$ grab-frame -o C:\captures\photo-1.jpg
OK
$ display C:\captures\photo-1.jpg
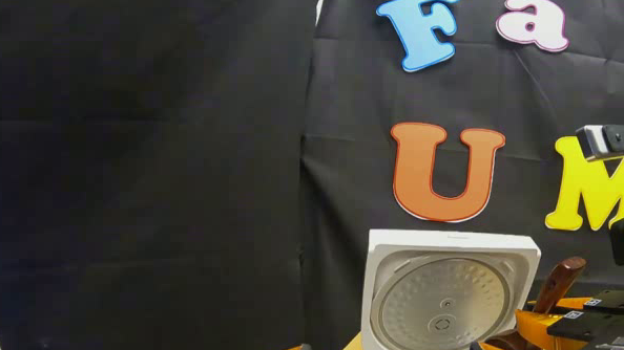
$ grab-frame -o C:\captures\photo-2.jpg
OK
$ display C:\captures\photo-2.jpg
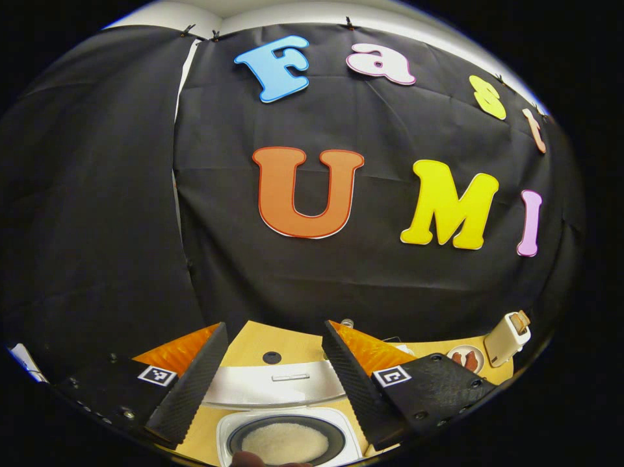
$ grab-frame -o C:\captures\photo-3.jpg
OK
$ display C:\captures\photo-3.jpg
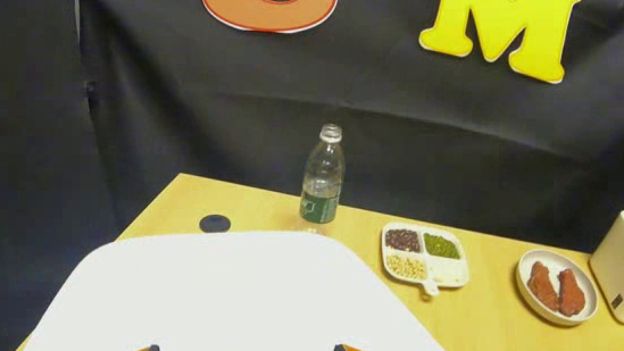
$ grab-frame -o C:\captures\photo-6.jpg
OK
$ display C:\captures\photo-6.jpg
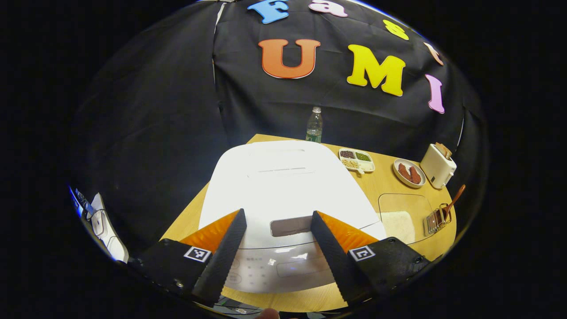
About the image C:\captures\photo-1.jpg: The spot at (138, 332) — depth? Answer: 61 centimeters.
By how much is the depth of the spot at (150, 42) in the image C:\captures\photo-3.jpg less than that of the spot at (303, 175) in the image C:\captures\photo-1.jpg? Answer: 34 centimeters.
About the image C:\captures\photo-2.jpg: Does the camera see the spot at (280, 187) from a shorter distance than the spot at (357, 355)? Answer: Nope.
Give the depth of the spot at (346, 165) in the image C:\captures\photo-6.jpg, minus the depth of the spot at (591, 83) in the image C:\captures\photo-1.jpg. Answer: -16 centimeters.
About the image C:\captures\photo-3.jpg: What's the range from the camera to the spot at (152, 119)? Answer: 70 centimeters.
